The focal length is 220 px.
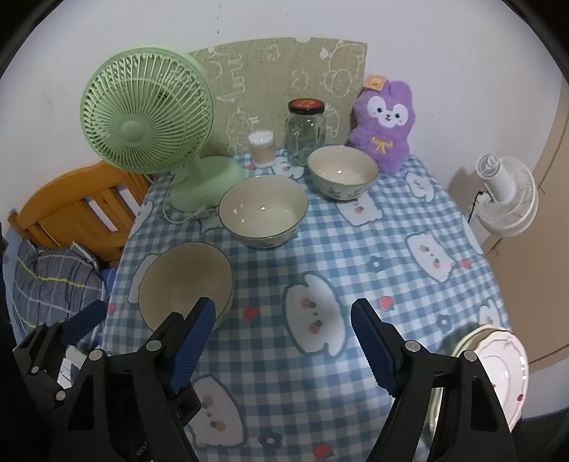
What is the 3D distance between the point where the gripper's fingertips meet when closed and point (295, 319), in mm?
155

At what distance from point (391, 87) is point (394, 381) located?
0.515 m

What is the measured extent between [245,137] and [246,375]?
0.478 metres

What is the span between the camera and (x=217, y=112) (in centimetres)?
40.6

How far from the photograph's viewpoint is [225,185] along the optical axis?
1.341 ft

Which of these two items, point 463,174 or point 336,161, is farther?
point 463,174

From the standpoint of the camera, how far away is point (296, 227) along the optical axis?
0.277 meters

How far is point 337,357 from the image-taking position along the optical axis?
0.237 m

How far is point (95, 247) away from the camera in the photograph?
655 mm

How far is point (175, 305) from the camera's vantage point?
257mm

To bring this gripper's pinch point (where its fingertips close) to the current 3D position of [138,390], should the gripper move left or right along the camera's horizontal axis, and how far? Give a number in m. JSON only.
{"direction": "left", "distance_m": 0.047}

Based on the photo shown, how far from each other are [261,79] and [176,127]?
250 mm

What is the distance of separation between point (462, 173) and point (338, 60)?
620 millimetres

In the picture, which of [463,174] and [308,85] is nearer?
[308,85]

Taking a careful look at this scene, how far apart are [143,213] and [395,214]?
517 mm

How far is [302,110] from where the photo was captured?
13.66 inches

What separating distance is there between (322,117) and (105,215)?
705 millimetres

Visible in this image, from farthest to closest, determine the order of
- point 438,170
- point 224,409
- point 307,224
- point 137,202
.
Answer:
point 438,170, point 137,202, point 307,224, point 224,409

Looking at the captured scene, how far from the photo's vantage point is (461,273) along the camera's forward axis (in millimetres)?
281

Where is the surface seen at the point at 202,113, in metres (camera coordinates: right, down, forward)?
(-0.105, -0.170, 0.235)

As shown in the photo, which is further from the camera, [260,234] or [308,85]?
[308,85]

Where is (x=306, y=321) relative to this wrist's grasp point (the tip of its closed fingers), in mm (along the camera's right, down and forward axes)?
(29, 62, 140)

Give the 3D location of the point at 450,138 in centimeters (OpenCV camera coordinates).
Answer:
(51.7, -32.8, 47.1)

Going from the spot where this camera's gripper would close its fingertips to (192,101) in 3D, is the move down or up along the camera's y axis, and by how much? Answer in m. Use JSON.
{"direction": "up", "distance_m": 0.213}

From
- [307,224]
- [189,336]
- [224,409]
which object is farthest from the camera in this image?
[307,224]

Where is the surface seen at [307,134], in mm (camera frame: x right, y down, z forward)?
(47, -211, 382)

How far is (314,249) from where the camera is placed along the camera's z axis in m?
0.331
